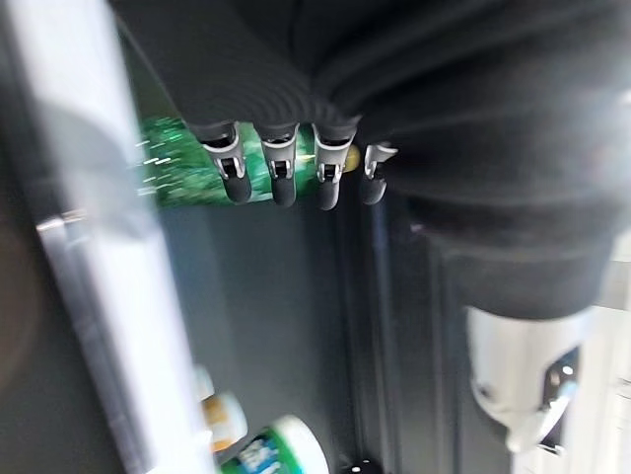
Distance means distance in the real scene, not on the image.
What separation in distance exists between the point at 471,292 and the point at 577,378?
5.9 centimetres

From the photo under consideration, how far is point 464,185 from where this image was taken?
0.198 ft

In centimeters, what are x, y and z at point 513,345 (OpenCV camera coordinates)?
(5.5, 2.6, 8.9)

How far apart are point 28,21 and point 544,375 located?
0.731ft

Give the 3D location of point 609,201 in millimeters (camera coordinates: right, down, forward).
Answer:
(58, -11, 62)

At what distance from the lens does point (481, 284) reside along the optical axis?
0.261 feet

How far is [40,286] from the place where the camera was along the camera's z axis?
15.1cm

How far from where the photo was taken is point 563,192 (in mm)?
57

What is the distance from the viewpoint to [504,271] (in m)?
0.074

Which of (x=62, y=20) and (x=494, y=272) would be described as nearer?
(x=494, y=272)

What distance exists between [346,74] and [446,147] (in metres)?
0.023

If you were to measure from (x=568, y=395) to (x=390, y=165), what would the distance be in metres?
0.105

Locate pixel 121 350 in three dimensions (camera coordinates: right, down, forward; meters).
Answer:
(-0.105, 0.050, 0.161)

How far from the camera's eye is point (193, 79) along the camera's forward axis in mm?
76

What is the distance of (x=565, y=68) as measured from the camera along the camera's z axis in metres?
0.045

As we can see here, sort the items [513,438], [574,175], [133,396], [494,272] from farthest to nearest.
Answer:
[133,396] → [513,438] → [494,272] → [574,175]

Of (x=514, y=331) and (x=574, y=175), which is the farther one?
(x=514, y=331)

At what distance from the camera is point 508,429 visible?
119 mm

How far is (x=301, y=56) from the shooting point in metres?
0.063

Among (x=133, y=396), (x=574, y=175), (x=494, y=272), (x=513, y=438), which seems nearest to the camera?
(x=574, y=175)

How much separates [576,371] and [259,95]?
0.415 ft

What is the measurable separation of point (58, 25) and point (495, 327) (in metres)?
0.193
